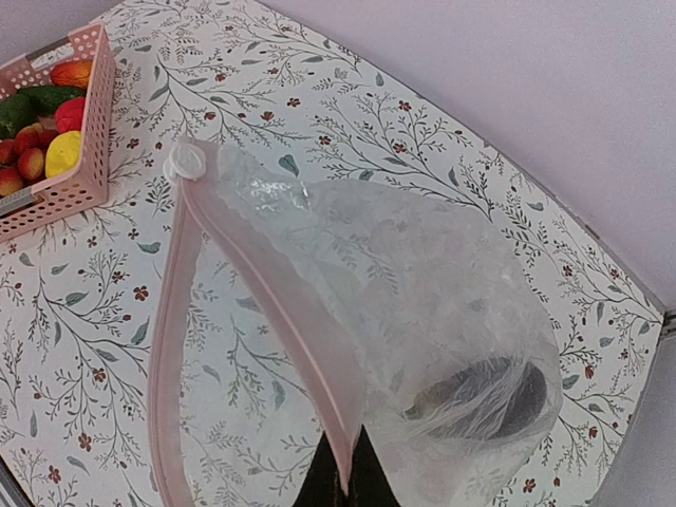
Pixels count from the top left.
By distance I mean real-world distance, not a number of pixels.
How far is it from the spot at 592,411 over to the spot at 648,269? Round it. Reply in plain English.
Measured in 3D, the distance from the spot at 592,411 to the spot at 648,269 is 9 in.
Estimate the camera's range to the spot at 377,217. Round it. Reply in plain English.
The photo places the spot at 377,217 at a depth of 15 in.
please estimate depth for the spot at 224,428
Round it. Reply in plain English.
The distance from the camera to the spot at 224,428 is 11 in.
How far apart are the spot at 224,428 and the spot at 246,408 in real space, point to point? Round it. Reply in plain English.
The direct distance between the spot at 224,428 and the spot at 246,408 works out to 1 in.
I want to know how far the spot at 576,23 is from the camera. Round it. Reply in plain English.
The depth at the spot at 576,23 is 10 in.
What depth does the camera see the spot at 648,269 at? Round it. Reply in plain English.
From the lens, the spot at 648,269 is about 15 in away.
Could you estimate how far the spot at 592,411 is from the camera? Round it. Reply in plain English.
Along the camera's viewing axis, the spot at 592,411 is 13 in out.
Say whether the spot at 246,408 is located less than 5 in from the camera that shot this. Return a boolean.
False
